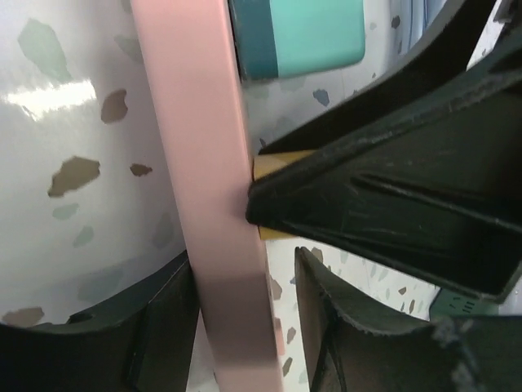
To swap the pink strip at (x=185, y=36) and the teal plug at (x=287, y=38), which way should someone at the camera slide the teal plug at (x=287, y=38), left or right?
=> Left
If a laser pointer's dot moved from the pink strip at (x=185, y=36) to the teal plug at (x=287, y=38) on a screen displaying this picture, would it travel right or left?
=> Right
